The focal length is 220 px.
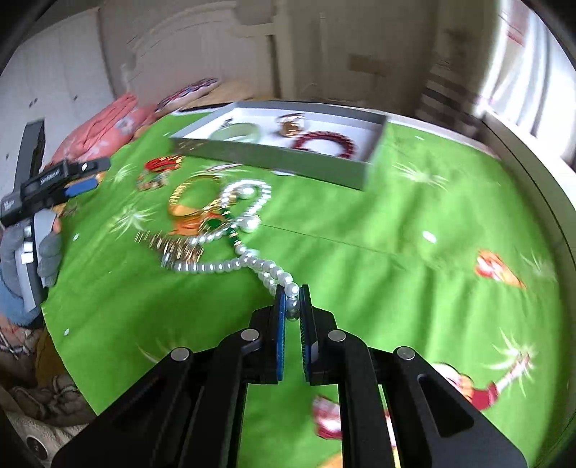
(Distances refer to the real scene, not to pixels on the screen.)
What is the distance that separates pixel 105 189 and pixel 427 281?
44.3cm

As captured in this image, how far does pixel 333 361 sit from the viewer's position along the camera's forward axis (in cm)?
7.0

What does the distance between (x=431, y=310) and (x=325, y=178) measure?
15.3cm

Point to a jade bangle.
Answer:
(236,131)

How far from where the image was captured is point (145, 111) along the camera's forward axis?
99.2cm

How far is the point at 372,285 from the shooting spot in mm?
137

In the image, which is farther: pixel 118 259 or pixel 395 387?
pixel 118 259

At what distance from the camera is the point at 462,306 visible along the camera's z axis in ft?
0.377

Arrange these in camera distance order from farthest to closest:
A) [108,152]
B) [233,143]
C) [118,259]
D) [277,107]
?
[108,152], [277,107], [233,143], [118,259]

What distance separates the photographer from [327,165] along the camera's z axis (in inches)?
7.85

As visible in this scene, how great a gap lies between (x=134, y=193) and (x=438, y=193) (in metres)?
0.371

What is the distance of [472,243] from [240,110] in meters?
0.430

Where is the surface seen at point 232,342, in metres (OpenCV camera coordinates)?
(-0.021, 0.038, 0.074)

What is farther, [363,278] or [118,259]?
[118,259]

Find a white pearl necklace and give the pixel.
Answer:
[230,265]

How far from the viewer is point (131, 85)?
3.838ft

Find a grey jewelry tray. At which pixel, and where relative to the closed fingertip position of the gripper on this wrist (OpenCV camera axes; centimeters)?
(284, 158), offset (-0.6, -11.8, 8.8)

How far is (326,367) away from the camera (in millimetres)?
68

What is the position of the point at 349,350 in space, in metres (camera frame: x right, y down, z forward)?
(0.021, 0.040, 0.069)

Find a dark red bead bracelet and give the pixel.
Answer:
(324,142)

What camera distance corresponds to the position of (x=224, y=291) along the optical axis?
14.4cm

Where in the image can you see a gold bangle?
[187, 198]
